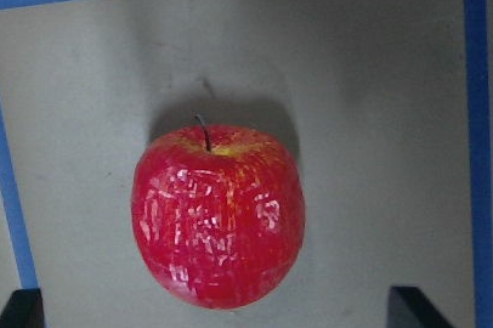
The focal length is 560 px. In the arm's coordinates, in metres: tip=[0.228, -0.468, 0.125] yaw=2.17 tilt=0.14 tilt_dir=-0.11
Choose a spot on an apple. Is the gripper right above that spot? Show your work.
Apple: at (217, 211)
Spot straight below the gripper: (221, 206)
Offset right in the image ≈ -0.001 m
Offset up in the image ≈ -0.003 m
Image right, in the arm's axes = (cos(yaw), sin(yaw)) = (cos(2.17), sin(2.17)) = (-0.564, 0.826)
Image up, in the arm's axes = (-sin(yaw), cos(yaw)) = (-0.826, -0.564)
Move = offset right · image right + offset up · image up = -0.001 · (-0.564, 0.826) + (-0.003) · (-0.826, -0.564) = (0.003, 0.001) m
Target = tip + move = (0.228, -0.468) + (0.003, 0.001) = (0.231, -0.467) m
Distance to move = √(0.003² + 0.001²) = 0.003 m
Lined up (within 0.02 m)? 0.003 < 0.02, so yes
